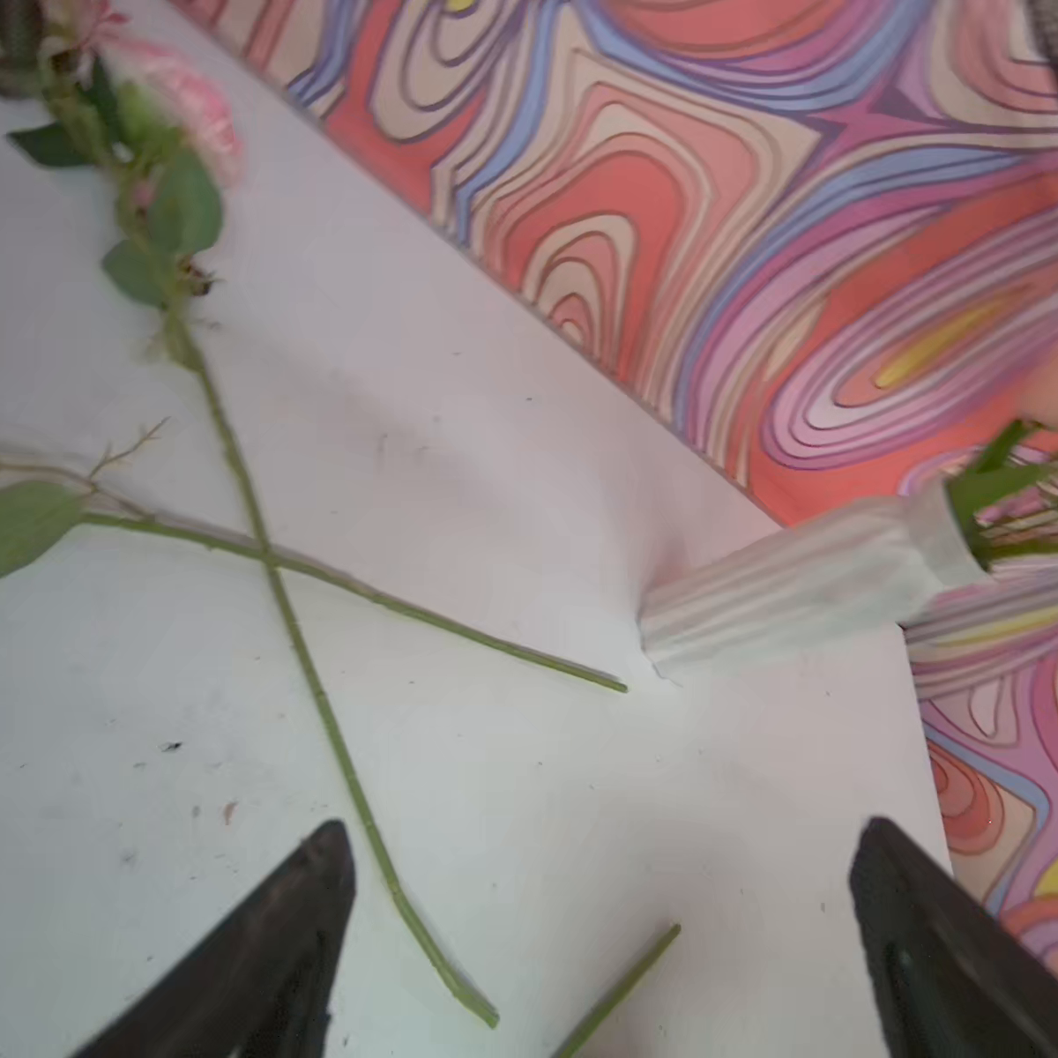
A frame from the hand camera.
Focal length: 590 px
<question>Please estimate the real-world length of the faceted white vase, taking its longest visible dimension. A rough figure will do. Tell me briefly.</question>
<answer>Maybe 0.23 m.</answer>
